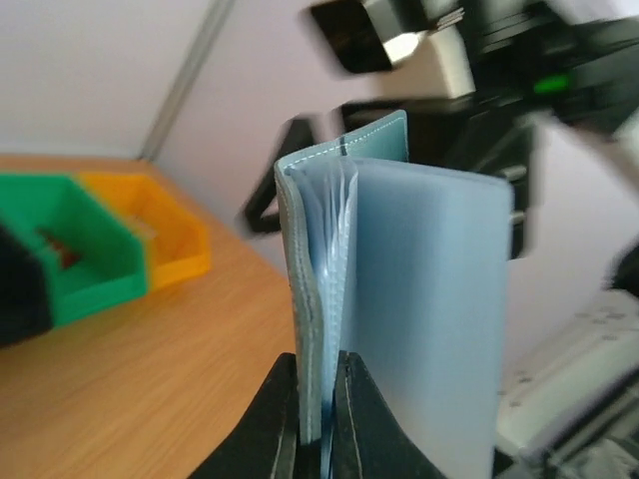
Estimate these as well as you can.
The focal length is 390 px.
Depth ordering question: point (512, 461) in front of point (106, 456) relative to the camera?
Nope

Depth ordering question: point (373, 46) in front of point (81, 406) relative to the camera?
Yep

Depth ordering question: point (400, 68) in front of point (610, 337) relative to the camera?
Yep

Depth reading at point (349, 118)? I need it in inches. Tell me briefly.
Estimated at 9.3 inches.

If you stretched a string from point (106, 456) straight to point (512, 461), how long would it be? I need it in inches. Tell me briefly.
roughly 15.3 inches

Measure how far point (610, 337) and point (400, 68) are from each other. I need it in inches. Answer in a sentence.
That's roughly 13.4 inches.

